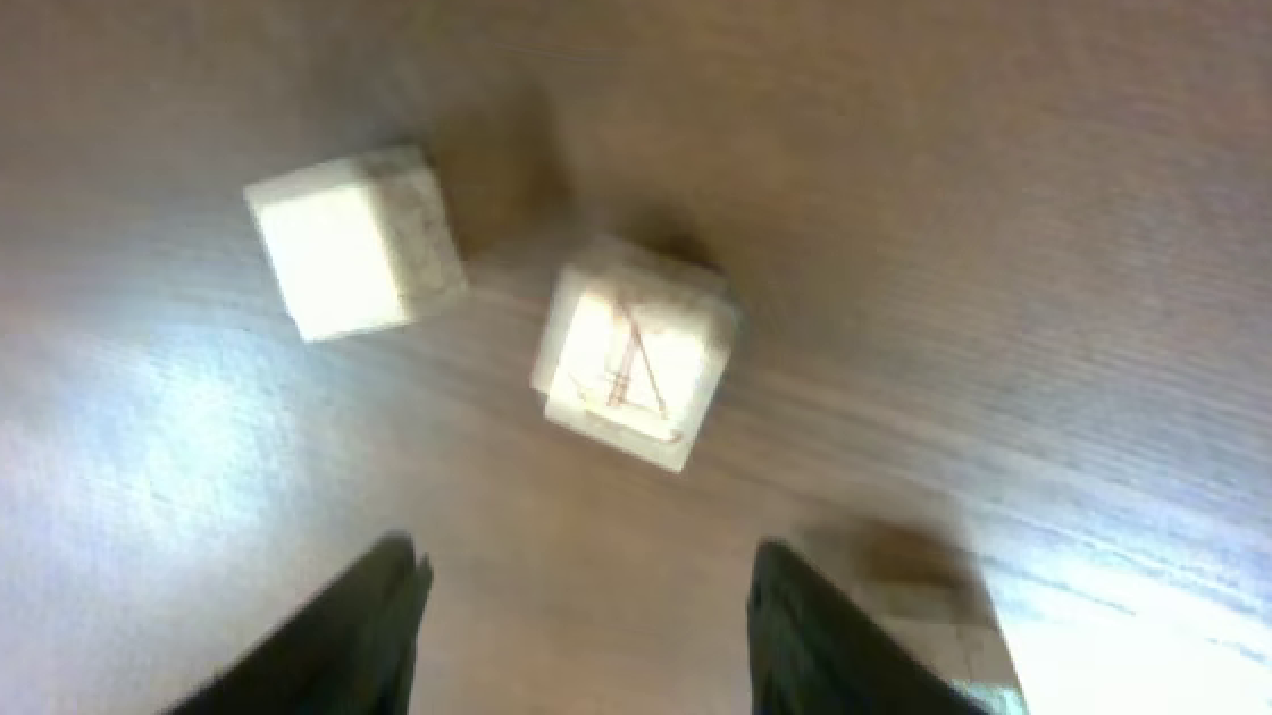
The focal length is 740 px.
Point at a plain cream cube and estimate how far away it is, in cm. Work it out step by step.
Position in the image: (353, 241)
Edges: (273, 270), (445, 218)
Span in the image = sqrt((445 - 273)^2 + (270 - 218)^2) = 180 px
Physical span ≈ 3.9 cm
Distance = focal length * physical span / span in the image = 740 * 3.9 / 180 = 16.0 cm
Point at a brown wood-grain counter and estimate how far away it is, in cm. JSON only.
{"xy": [996, 169], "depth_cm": 14.4}
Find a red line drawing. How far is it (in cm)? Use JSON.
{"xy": [639, 352], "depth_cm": 14.1}
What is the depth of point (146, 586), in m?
0.245
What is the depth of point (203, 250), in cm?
20.4
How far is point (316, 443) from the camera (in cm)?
20.9
